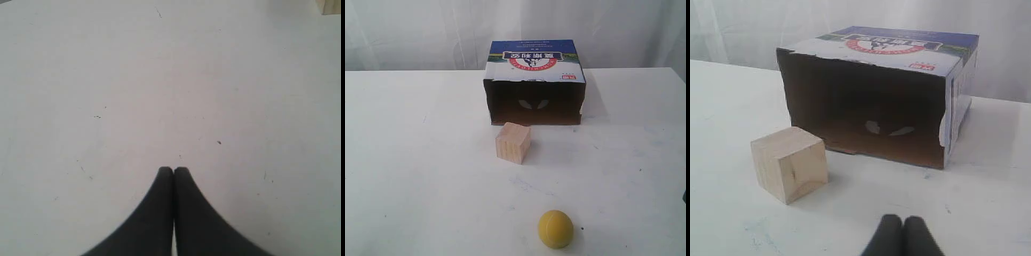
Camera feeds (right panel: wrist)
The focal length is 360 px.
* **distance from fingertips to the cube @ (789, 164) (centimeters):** 31.4
